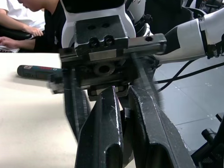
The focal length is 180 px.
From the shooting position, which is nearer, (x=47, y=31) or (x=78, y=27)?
(x=78, y=27)

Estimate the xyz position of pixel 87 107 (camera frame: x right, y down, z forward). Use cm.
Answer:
(-1.6, 1.5, 11.5)

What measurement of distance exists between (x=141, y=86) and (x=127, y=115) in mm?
44

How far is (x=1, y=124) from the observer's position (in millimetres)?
362

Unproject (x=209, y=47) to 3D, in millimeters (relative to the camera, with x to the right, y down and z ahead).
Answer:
(162, -61, 299)

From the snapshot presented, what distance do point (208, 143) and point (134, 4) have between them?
35.77 inches

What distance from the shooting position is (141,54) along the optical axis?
0.129 m

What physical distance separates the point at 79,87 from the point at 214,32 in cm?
26.6

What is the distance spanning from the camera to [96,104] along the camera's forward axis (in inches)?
3.04

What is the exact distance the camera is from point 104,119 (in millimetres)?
67

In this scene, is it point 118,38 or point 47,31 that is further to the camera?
point 47,31

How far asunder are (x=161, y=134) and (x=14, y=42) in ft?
3.960

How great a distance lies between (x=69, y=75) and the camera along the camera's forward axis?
123mm

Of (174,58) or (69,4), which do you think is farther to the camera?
(174,58)

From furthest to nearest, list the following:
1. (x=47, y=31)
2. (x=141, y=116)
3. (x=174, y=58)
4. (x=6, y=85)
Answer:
(x=47, y=31), (x=6, y=85), (x=174, y=58), (x=141, y=116)

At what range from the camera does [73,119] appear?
10.4 cm

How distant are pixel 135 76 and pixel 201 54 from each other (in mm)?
226

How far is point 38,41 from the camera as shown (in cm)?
106.2

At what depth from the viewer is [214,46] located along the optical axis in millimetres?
295

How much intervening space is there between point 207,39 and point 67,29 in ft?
0.817

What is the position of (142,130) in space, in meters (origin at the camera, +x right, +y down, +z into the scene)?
(0.011, 0.016, 0.064)

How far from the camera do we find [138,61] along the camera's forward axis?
0.422 ft

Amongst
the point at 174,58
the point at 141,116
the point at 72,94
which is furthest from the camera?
the point at 174,58
